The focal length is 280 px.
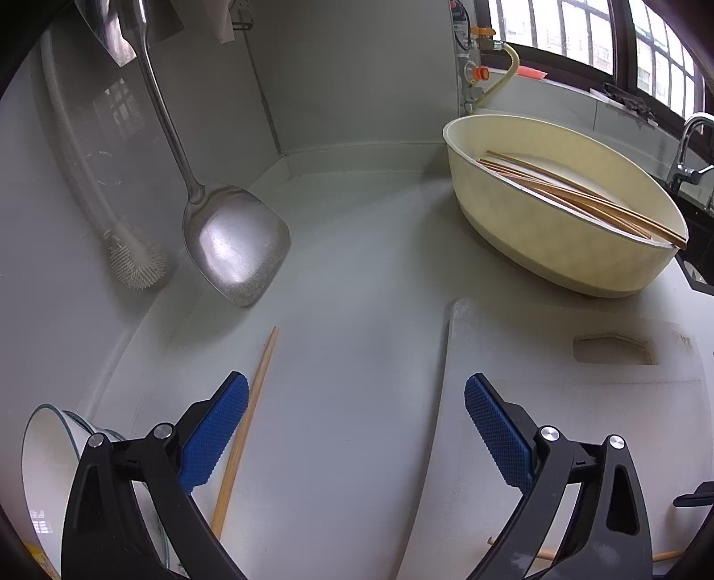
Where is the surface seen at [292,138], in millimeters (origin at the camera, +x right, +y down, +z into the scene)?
(-97, -239, 353)

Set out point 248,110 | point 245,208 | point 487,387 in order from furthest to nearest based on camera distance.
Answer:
point 248,110 > point 245,208 > point 487,387

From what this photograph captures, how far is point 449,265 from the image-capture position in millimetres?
217

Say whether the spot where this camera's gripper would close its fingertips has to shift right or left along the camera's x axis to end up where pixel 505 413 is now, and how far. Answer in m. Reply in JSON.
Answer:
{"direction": "right", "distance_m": 0.050}

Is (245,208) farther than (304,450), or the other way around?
(245,208)

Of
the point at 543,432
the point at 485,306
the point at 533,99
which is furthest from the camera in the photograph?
the point at 533,99

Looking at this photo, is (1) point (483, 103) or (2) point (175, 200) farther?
(1) point (483, 103)

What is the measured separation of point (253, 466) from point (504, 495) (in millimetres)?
144

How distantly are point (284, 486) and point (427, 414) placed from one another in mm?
95

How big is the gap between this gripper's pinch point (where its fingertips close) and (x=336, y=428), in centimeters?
4.8

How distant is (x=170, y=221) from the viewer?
0.655 feet

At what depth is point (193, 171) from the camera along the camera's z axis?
22.4 centimetres

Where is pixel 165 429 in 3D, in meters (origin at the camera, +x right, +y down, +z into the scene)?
(-0.060, 0.041, 0.063)

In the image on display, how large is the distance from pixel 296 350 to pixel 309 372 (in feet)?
0.071

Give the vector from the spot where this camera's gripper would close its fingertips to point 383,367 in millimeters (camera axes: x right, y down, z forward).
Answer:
(17, 10, 40)

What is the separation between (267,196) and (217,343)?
8.74 inches

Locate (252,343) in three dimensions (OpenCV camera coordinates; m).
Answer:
(-0.082, 0.036, 0.202)

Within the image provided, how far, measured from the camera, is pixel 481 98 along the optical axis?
434 millimetres

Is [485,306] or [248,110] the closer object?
[485,306]

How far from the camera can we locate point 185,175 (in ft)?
0.524

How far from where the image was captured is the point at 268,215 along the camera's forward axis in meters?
0.222

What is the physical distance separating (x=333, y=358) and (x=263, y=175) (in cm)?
28.2

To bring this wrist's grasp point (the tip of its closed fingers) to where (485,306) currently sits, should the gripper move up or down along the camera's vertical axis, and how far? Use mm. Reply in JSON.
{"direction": "up", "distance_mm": 29}

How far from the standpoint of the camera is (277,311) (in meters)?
0.220

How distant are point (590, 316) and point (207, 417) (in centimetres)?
23.6

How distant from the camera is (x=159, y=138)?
0.562 feet

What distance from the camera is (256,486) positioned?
12.9 cm
